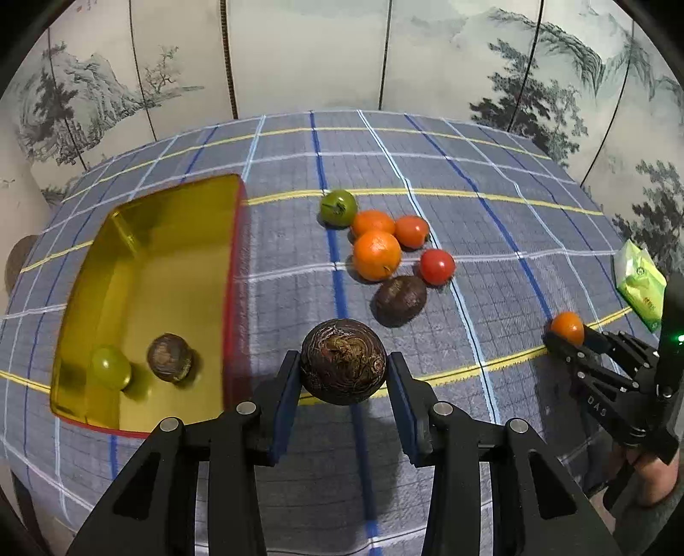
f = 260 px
the green tomato width (real) (cm):
3.7
the dark avocado grasp width (cm):
3.9
the dark brown wrinkled fruit distance from lens (cm):
10.3
width of the dark brown wrinkled fruit (cm):
3.7
range the gold-lined red toffee tin @ (x=171, y=240) to the green tomato @ (x=339, y=206) (cm):
18.7
estimated depth of the gold-lined red toffee tin (cm):
24.2
